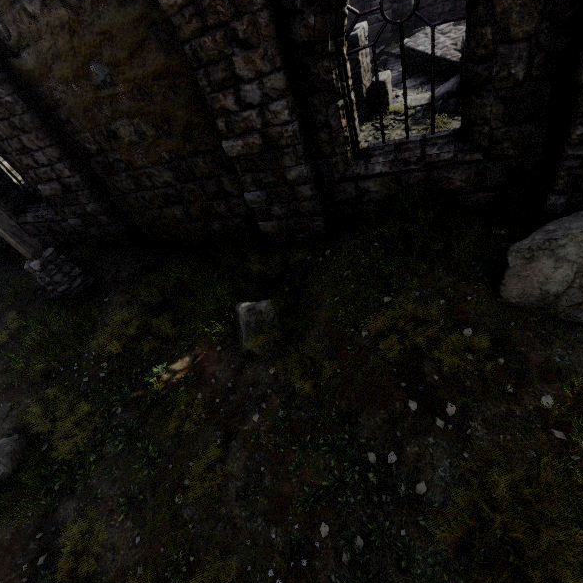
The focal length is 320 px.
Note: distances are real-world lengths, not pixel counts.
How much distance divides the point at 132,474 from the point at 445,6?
65.1ft

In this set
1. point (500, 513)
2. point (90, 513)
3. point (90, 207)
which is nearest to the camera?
point (500, 513)

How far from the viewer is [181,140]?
5.84 metres

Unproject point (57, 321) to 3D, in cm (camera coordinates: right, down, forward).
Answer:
(-500, 64, 670)

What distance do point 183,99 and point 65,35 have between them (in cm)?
206

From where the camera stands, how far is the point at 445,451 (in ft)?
11.2

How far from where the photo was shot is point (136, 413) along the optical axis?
5217 millimetres

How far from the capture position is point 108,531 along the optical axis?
13.5 feet

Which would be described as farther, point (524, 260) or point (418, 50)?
point (418, 50)

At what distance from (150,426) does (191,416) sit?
27.0 inches

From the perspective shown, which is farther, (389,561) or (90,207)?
(90,207)

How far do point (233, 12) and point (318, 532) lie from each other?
6.24 m

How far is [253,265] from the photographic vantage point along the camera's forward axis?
6548mm

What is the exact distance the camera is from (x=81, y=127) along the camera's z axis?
6257 mm

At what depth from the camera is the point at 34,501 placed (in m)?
4.42

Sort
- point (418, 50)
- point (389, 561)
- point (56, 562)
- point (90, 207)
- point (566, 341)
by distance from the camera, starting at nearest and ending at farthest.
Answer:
point (389, 561), point (566, 341), point (56, 562), point (90, 207), point (418, 50)

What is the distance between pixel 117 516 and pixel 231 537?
164 cm

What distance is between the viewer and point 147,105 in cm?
553

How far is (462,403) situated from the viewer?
142 inches

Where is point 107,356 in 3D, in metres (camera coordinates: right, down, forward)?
(-3.51, 1.24, 6.00)

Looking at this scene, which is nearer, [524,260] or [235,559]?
[235,559]

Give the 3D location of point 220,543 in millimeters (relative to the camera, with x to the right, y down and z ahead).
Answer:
(-855, 3006, 3819)

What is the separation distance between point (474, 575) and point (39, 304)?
989 cm
